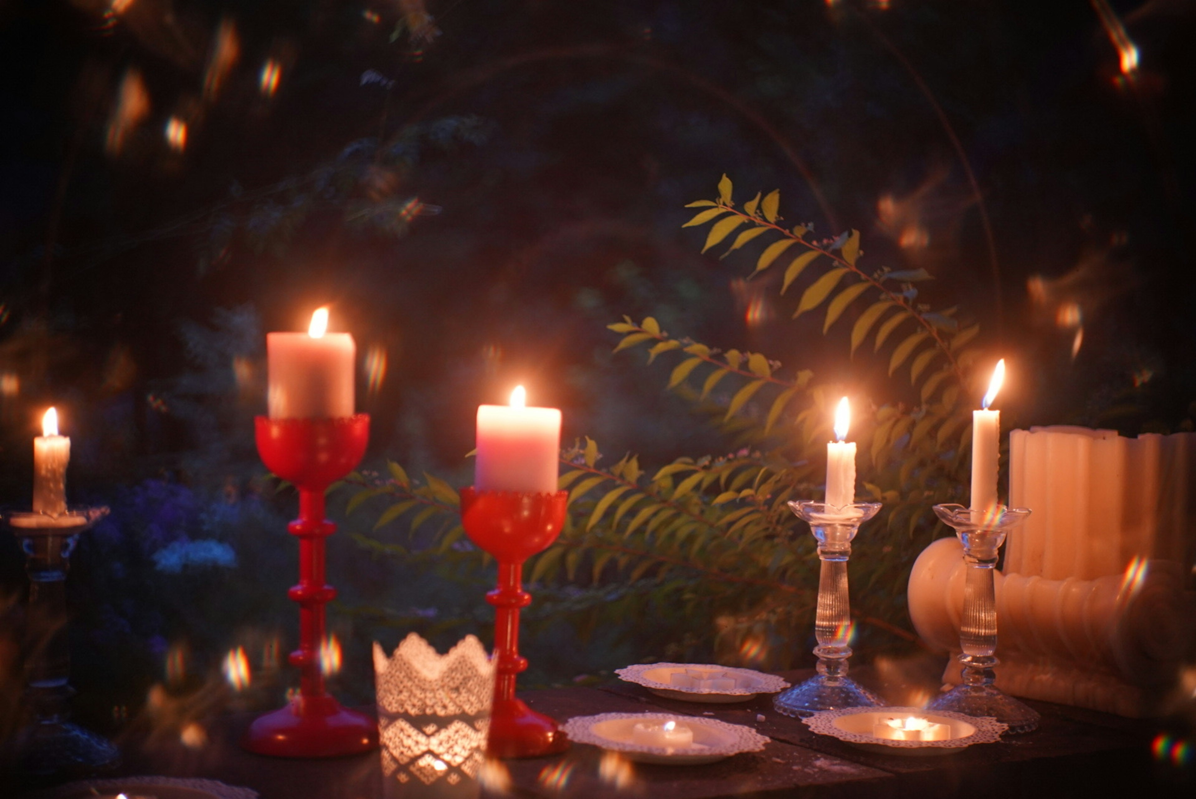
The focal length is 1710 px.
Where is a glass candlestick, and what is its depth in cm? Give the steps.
Location: (982, 617)
Edges: (977, 512), (987, 716)
Apparent size = sqrt((987 - 977)^2 + (716 - 512)^2) = 204 px
Physical size ≈ 16.8 cm
Distance from the camera = focal length * physical size / apparent size = 1710 * 16.8 / 204 = 140.8 cm
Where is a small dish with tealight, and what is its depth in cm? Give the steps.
Location: (905, 729)
Edges: (803, 719), (1003, 731)
Apparent size = sqrt((1003 - 803)^2 + (731 - 719)^2) = 200 px
Physical size ≈ 15.4 cm
Distance from the camera = focal length * physical size / apparent size = 1710 * 15.4 / 200 = 131.7 cm
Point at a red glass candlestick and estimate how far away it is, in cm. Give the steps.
Location: (312, 476)
Edges: (312, 419), (312, 756)
Apparent size = 756 - 419 = 337 px
Physical size ≈ 24.3 cm
Distance from the camera = focal length * physical size / apparent size = 1710 * 24.3 / 337 = 123.3 cm
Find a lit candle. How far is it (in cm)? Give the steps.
Location: (987, 445)
Edges: (981, 510), (999, 360)
Apparent size = sqrt((999 - 981)^2 + (510 - 360)^2) = 151 px
Physical size ≈ 12.3 cm
Distance from the camera = focal length * physical size / apparent size = 1710 * 12.3 / 151 = 139.3 cm
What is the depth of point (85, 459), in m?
1.777
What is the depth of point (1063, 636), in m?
1.470
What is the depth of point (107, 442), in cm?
179.1
